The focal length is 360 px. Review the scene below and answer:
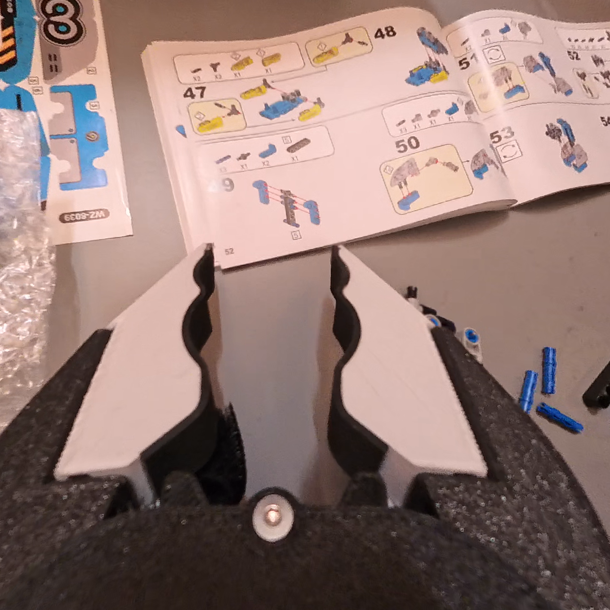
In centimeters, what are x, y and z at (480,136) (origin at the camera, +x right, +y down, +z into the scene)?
(9.7, -9.5, 20.4)

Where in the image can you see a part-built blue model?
(440, 323)

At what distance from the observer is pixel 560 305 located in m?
0.218

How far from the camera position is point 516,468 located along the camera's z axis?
67 mm

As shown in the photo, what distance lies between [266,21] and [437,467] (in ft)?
0.800

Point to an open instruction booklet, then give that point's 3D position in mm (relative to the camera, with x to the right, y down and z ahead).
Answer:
(397, 132), at (49, -94, 193)

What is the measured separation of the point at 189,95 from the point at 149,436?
0.586ft

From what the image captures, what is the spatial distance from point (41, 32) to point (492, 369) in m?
0.289

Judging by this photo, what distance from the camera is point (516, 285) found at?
21.3cm

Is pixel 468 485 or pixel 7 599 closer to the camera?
pixel 7 599

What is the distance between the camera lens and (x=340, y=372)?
8.2 centimetres

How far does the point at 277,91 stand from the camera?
191mm

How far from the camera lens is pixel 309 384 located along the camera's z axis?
0.171 metres

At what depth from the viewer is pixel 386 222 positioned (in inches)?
7.42

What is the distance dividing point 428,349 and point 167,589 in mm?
68

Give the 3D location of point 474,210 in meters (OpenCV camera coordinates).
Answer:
(0.091, -0.053, 0.203)

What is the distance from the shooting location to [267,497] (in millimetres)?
58
